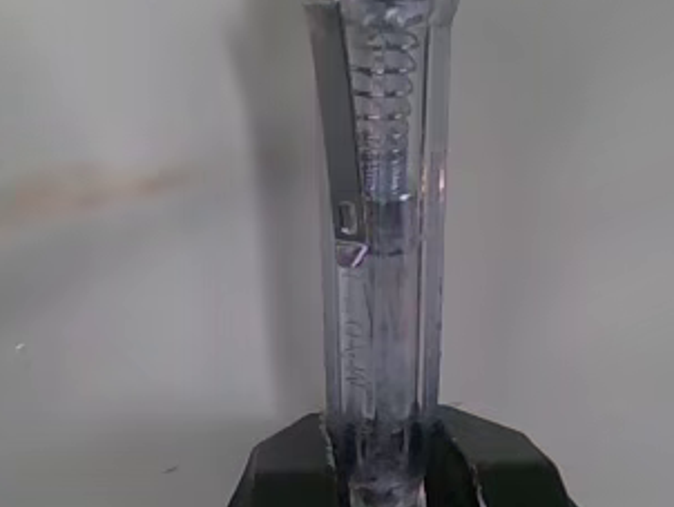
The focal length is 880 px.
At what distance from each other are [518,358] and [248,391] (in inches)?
1.21

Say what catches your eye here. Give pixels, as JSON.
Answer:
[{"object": "clear tester screwdriver", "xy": [380, 208]}]

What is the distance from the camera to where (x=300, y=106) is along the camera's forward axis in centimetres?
8.7

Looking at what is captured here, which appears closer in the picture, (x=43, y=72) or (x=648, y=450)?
(x=43, y=72)

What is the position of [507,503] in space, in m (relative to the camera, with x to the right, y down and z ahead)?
(0.015, 0.022, 0.074)

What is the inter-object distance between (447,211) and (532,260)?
0.011 m

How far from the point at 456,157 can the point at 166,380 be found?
0.129ft

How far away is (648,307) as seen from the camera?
3.93 inches

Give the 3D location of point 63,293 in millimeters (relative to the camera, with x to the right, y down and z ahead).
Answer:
(-29, 4, 91)

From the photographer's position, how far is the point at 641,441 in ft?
0.348

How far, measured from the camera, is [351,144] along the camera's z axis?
0.276 ft

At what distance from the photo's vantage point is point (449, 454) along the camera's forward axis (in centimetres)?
8.8

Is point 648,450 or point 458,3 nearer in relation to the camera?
point 458,3

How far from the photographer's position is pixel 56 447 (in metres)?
0.097

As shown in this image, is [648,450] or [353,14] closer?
[353,14]

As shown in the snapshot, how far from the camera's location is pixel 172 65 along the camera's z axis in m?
0.085

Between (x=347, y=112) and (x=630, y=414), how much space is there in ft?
0.170

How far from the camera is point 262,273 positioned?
0.092m
